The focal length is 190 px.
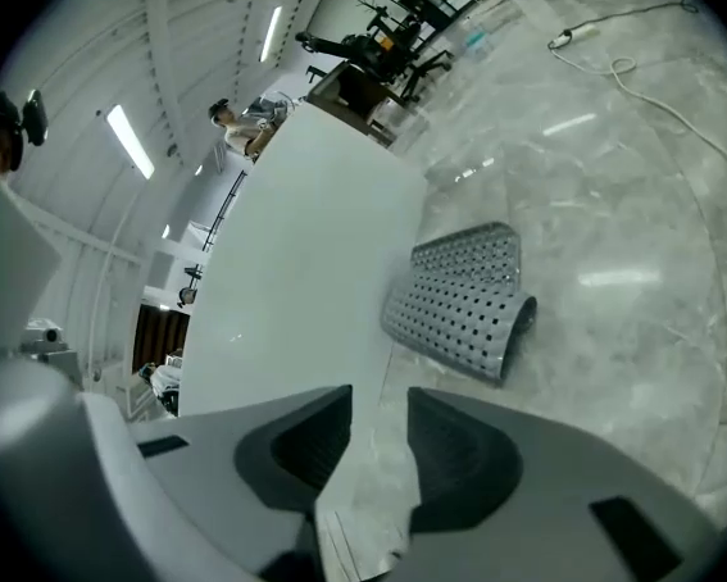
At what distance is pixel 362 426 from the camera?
1.822 ft

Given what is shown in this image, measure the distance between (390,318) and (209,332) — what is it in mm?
459

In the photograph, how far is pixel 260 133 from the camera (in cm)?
126.3

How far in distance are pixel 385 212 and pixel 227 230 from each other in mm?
467

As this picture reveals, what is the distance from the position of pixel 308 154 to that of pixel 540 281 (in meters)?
0.669

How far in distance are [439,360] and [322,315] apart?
0.322 metres

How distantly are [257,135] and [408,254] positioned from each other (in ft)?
5.671

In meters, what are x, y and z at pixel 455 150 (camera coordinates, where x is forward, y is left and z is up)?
(0.627, -0.362, 0.571)

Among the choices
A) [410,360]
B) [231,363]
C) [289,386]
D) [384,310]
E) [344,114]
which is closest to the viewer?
[231,363]

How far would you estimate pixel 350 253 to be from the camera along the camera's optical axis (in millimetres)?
557

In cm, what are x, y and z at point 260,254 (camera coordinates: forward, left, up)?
(44.2, 25.0, 8.8)

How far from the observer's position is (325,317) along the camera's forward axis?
0.517 metres

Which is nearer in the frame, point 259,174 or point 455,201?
point 259,174

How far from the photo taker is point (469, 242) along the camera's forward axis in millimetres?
448

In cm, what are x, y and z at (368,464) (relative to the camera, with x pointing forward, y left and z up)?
(51.8, -0.6, -58.0)

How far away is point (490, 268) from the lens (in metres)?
0.385

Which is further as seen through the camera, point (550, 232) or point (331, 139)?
point (331, 139)

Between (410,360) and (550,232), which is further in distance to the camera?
(410,360)

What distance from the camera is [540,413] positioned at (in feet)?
0.712

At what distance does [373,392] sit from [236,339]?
0.429 meters

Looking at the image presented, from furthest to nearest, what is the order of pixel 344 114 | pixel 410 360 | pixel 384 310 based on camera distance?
pixel 344 114 > pixel 384 310 > pixel 410 360

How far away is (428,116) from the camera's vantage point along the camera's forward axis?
93.9cm

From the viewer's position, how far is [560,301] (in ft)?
0.803
